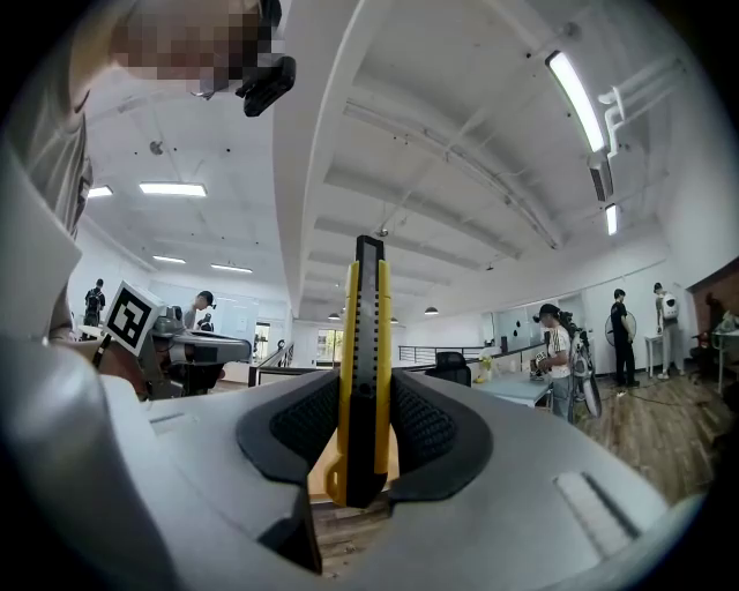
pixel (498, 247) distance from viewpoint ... 3.90 m
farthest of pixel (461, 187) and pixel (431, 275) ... Pixel (431, 275)
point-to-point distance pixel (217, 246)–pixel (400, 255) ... 5.68 m
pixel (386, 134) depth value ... 1.79 m
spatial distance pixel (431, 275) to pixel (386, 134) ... 5.15 m
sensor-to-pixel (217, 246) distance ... 4.34 m
